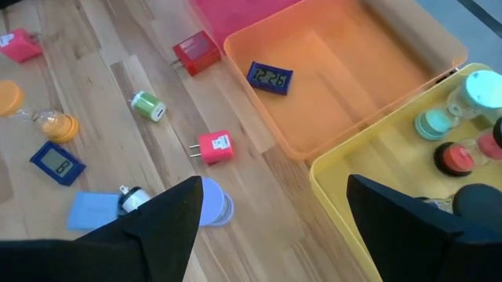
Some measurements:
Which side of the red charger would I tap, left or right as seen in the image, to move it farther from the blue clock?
left
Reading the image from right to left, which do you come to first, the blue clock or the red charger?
the red charger
